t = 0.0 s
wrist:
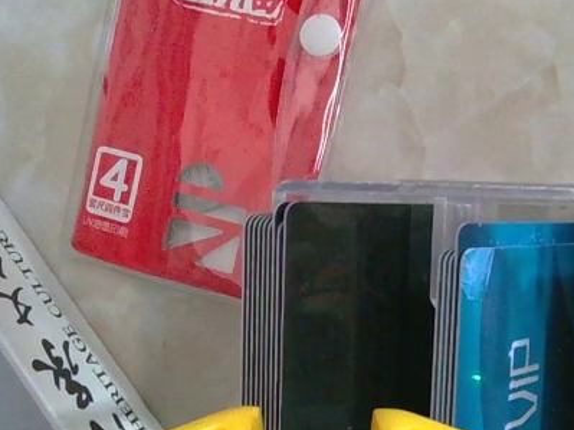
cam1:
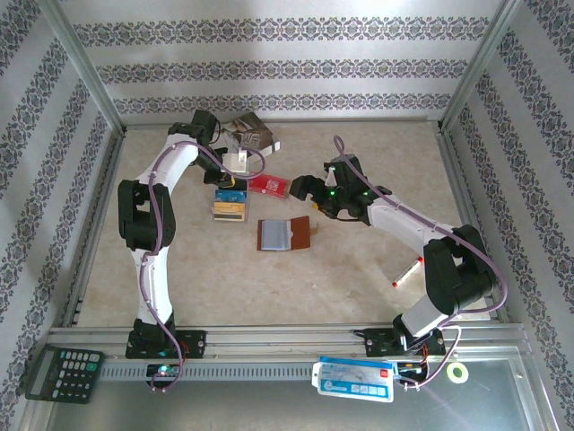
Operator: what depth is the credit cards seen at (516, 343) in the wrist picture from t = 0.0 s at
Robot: 0.123 m
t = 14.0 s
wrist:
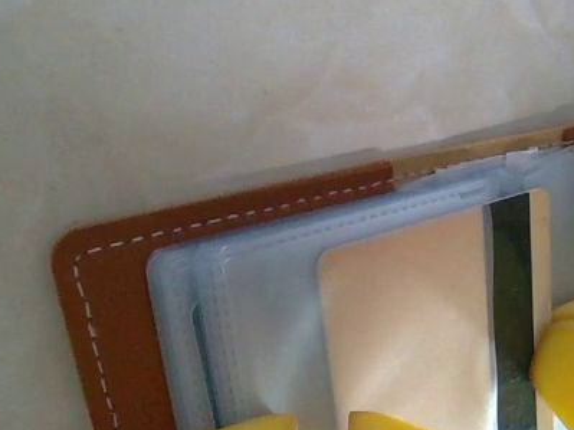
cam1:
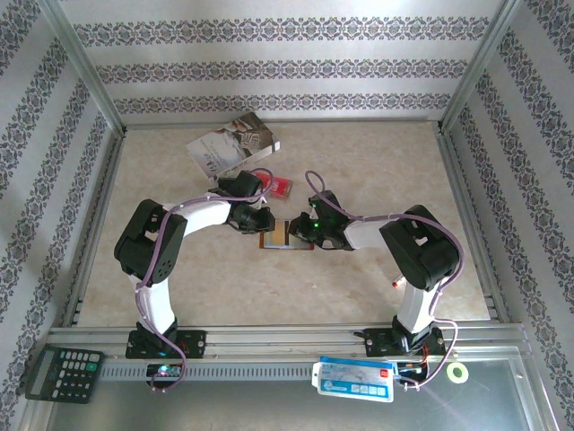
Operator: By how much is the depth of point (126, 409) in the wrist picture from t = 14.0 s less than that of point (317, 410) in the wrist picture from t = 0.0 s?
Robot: 0.028 m
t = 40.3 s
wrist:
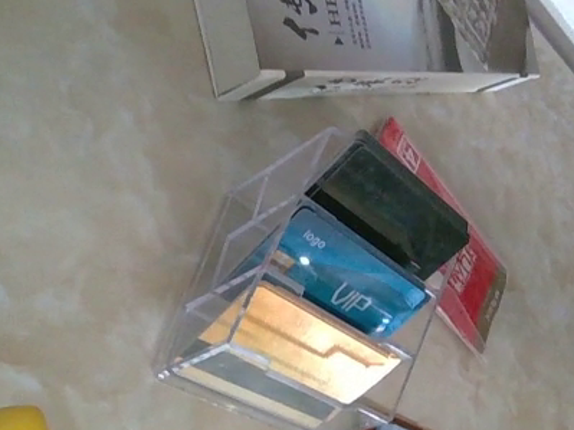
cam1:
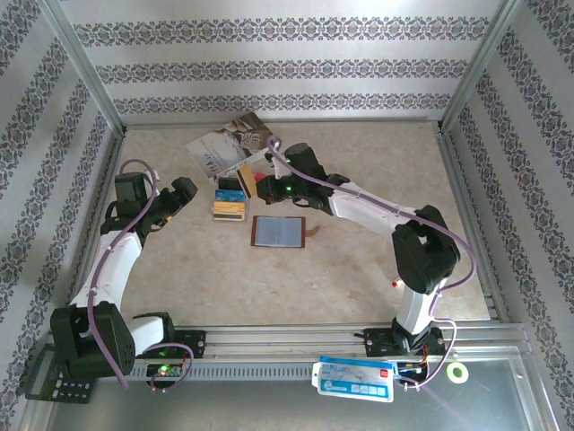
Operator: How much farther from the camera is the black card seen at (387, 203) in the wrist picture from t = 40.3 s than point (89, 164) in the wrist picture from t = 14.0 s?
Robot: 0.175 m
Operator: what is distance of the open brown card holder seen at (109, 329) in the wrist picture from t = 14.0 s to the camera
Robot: 0.082 m
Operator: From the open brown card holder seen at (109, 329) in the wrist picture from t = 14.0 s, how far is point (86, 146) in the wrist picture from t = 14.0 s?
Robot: 0.026 m
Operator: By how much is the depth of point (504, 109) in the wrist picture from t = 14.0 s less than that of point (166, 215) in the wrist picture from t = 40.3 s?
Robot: 0.145 m
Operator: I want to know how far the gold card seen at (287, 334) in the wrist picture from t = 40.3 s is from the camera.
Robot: 0.241 m
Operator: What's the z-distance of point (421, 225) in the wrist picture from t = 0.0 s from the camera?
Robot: 0.121 m
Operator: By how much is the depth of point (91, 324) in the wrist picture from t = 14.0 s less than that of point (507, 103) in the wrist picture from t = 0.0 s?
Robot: 0.085 m
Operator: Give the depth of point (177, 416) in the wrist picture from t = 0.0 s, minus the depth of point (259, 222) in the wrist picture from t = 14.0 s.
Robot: 0.104 m
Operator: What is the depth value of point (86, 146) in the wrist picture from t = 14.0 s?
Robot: 0.081 m
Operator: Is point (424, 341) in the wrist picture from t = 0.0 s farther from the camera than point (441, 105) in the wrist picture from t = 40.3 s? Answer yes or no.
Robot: No
